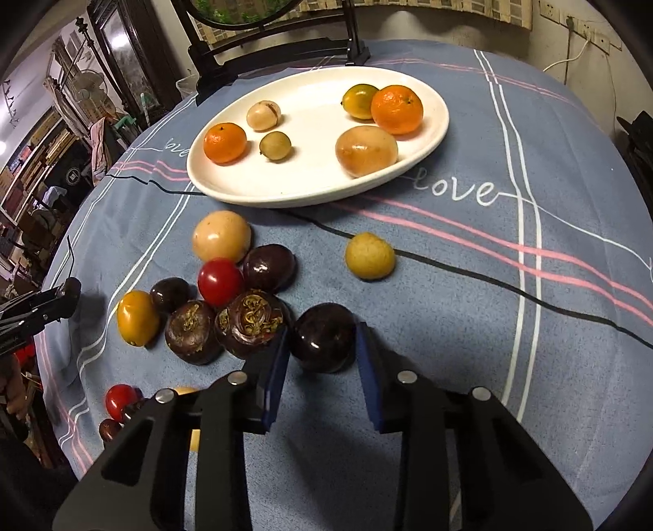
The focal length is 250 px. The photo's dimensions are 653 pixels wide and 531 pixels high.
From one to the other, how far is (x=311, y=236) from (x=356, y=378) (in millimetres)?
95

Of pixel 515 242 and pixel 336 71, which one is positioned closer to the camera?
pixel 515 242

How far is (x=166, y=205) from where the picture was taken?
240mm

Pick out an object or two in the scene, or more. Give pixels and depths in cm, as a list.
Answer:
- small yellow fruit (369, 255): 13.1 cm
- white oval plate (433, 135): 16.0 cm
- glossy dark fruit (323, 337): 11.1 cm

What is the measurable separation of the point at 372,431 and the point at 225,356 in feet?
0.312

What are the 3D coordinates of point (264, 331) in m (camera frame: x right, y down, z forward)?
(-0.031, 0.034, 0.125)

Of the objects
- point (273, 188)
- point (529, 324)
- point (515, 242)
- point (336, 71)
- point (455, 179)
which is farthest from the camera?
point (336, 71)

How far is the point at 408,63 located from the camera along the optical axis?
28.5cm

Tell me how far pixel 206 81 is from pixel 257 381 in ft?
2.024

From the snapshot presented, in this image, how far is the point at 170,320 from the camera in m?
0.139

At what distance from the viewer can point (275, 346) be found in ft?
0.328

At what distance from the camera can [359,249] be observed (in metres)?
0.134

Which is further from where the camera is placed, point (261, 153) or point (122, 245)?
point (122, 245)

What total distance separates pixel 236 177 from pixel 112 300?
18.1 cm

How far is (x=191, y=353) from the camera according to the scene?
0.129m

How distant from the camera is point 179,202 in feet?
0.768

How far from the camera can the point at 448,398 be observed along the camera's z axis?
67 mm

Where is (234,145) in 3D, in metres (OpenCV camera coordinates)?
(-0.086, -0.117, 0.211)
